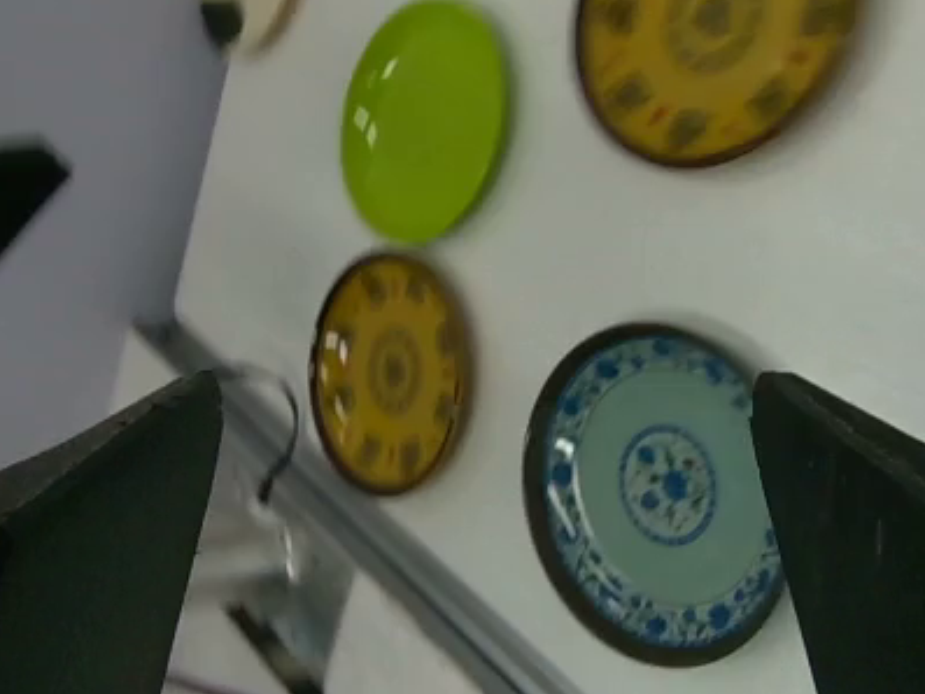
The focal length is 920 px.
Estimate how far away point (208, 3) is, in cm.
76.0
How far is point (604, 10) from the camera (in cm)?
45.7
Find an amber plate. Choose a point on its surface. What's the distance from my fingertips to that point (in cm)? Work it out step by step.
Where the fingertips would meet: pixel (481, 397), depth ≈ 14.9 cm
Amber plate: pixel (392, 345), depth ≈ 56.3 cm
Forward = object depth - fingertip depth = 56.3 - 14.9 = 41.4 cm
Right of the fingertips ≈ -6.0 cm
Down from the fingertips ≈ 3.4 cm
Total distance = sqrt(forward^2 + right^2 + down^2) = sqrt(41.4^2 + (-6.0)^2 + 3.4^2) = 42.0 cm
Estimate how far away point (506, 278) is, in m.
0.503
